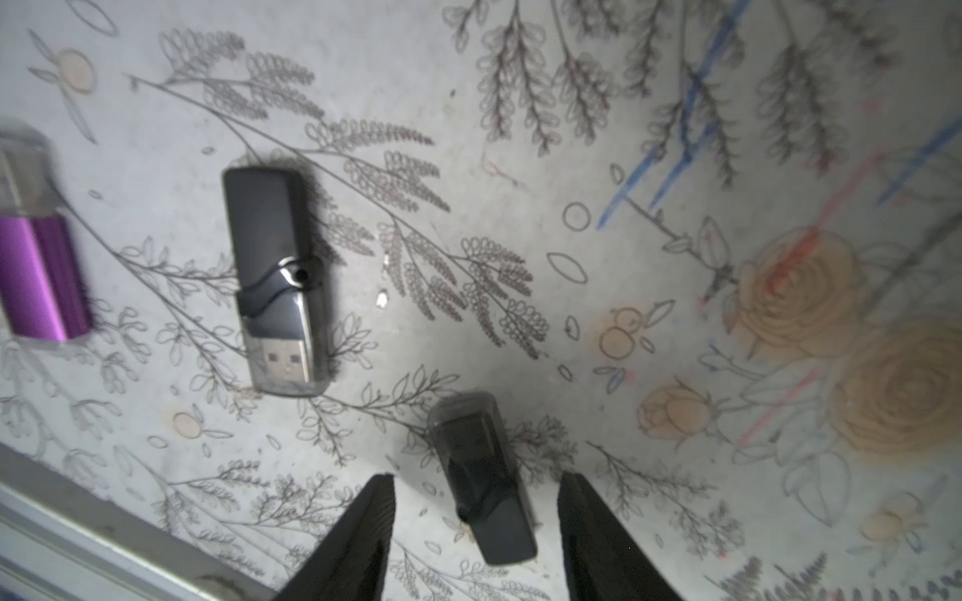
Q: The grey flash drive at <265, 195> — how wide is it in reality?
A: 0.8 inches
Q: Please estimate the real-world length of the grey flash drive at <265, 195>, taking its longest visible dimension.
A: 2.1 inches
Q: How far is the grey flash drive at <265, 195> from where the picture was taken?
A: 3.0 inches
